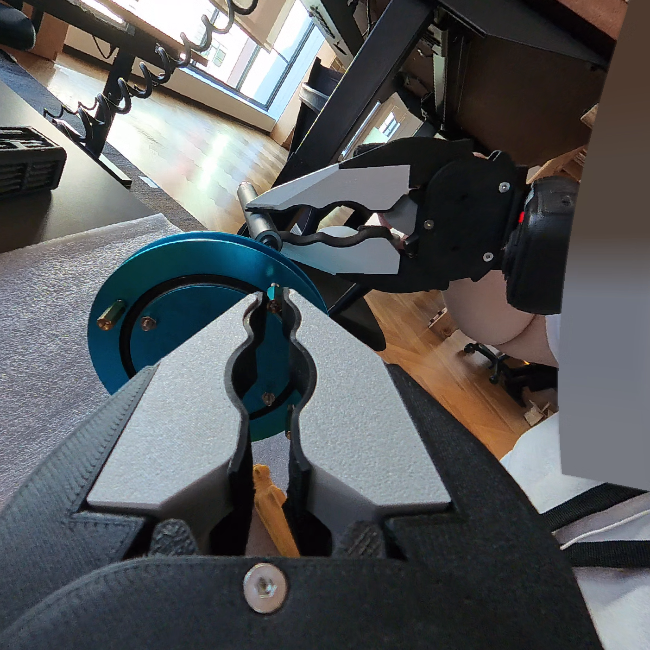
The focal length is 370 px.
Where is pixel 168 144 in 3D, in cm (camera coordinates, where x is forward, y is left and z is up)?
(295.4, 131.2, 149.7)

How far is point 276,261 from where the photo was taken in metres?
0.157

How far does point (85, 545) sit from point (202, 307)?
0.115 meters

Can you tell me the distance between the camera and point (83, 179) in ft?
1.153

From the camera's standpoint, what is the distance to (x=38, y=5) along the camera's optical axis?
1077 millimetres

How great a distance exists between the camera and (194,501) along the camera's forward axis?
0.208 ft

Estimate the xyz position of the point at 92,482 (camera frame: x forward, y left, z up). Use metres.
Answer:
(0.063, 0.043, -0.029)

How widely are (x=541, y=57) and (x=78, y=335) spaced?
75.4 cm

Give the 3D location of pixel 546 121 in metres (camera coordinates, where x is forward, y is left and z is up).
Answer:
(0.899, -0.476, 0.447)

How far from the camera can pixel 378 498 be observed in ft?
0.218

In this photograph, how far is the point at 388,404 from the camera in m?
0.086

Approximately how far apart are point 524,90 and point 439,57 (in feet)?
0.595

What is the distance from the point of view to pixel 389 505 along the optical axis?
0.066 metres

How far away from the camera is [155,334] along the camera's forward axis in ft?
0.526

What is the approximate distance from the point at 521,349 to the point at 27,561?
1.439 feet

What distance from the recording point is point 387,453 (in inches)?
2.95
